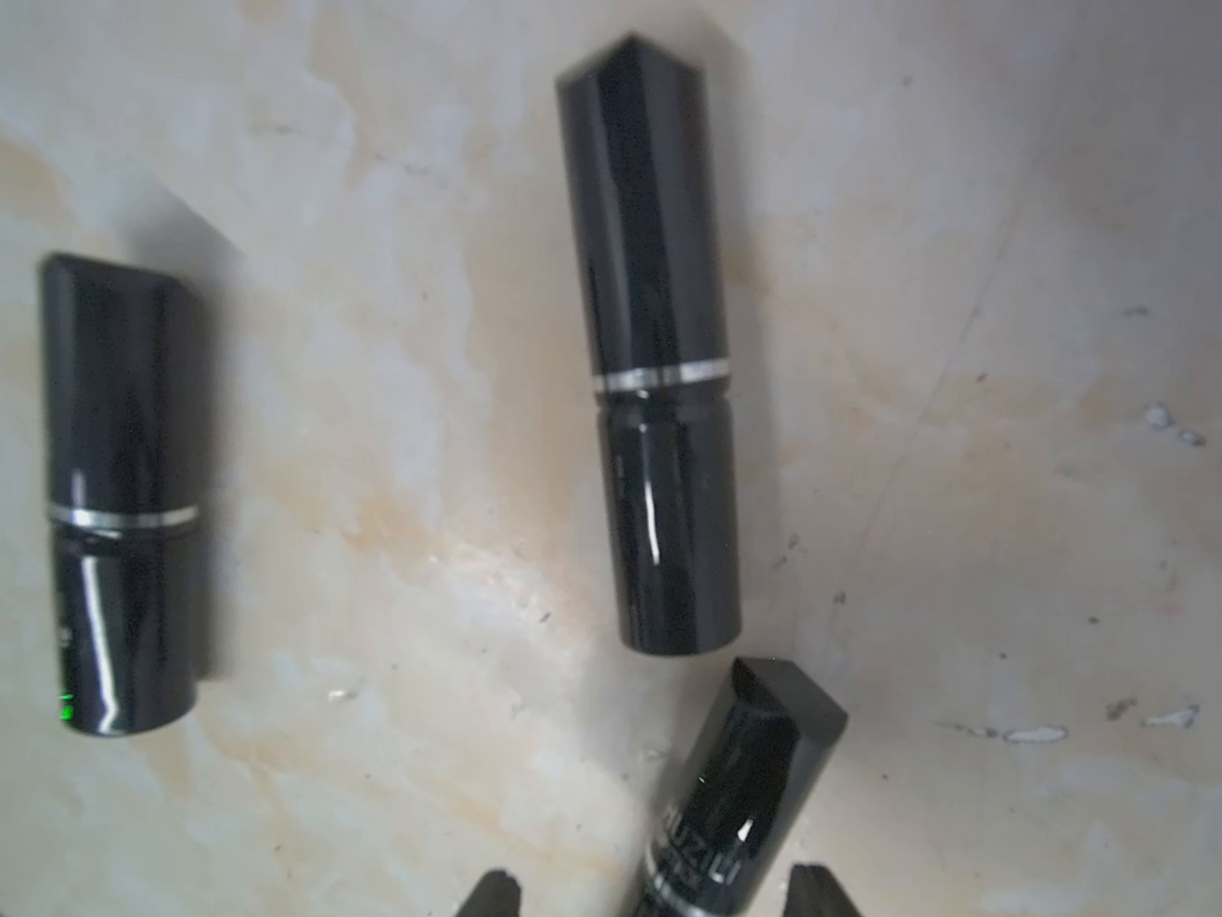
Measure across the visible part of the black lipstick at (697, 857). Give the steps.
Real size ≈ 1.9 cm
Edge pixels: (653, 837), (759, 887)
Size in the image = √((759 − 653)² + (887 − 837)²) = 117 px
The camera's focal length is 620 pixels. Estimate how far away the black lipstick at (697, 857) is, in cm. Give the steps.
Distance = focal length × real size ÷ size in the image = 620 × 1.9 ÷ 117 = 10.1 cm
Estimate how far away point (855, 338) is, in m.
0.097
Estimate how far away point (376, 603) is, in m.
0.118
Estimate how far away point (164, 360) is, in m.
0.102
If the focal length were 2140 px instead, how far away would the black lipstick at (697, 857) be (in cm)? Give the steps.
Distance = focal length × real size ÷ size in the image = 2140 × 1.9 ÷ 117 = 34.8 cm
